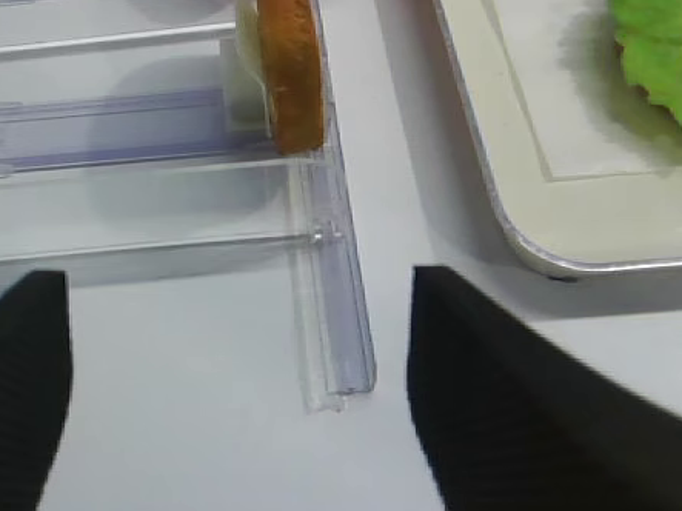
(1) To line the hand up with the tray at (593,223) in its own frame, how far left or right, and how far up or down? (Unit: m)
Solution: The in-plane displacement from the gripper axis to the tray at (593,223) amounts to 0.144 m to the right and 0.069 m down.
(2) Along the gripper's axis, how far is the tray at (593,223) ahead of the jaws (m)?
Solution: Along the tool axis, the tray at (593,223) sits beyond the tool tip by 0.167 m.
